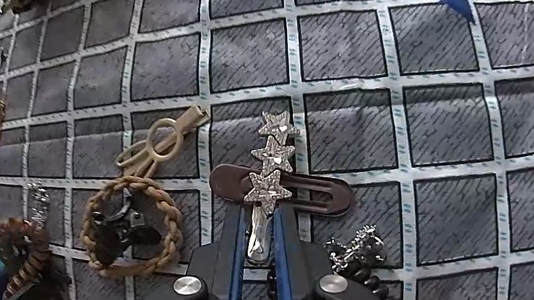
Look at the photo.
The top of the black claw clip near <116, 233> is 1.9 centimeters above the table.
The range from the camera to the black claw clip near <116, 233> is 14.6 centimeters.
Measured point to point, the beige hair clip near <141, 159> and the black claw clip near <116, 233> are 3.8 centimeters apart.
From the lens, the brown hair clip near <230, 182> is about 15.0 centimeters away.
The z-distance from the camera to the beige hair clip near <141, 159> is 16.5 centimeters.
